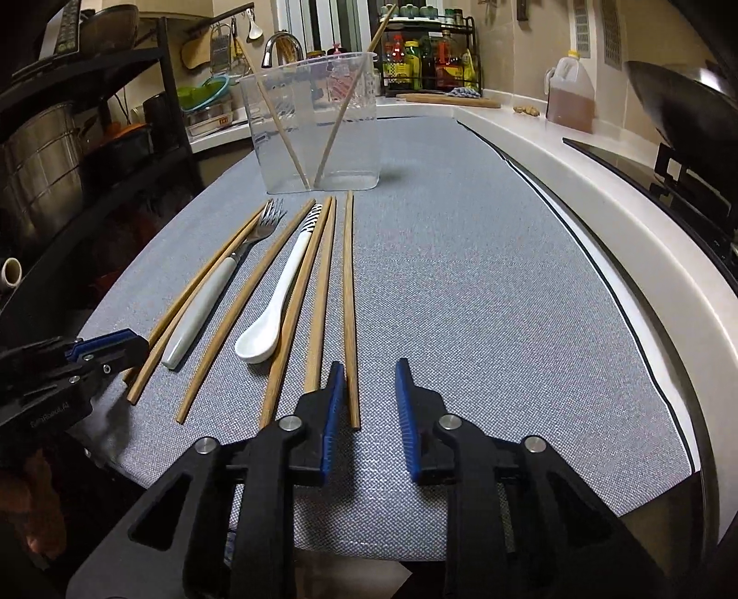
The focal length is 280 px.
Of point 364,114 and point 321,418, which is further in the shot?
point 364,114

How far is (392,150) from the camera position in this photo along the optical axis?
1.340 ft

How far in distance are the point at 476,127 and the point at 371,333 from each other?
1.721ft

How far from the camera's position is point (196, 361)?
0.144m

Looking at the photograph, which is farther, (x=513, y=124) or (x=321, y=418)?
(x=513, y=124)

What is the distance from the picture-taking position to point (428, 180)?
299mm

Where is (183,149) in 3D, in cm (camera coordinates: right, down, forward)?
(-58.2, -47.9, 65.6)

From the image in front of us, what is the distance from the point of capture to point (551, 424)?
100mm

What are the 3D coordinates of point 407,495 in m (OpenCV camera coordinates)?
(0.015, 0.075, 0.090)

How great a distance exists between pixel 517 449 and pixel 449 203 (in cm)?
23.5

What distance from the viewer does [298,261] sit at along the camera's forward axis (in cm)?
19.7

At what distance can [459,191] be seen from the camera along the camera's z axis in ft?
0.900

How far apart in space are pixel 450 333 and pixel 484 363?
0.025m

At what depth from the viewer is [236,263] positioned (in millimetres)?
206

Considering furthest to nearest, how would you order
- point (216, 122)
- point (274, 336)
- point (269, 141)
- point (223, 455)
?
point (216, 122) > point (269, 141) > point (274, 336) > point (223, 455)

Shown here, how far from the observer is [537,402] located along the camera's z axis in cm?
11.0

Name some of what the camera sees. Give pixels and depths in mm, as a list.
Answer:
- container [318,124]: 255 mm

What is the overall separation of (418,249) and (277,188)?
210 millimetres
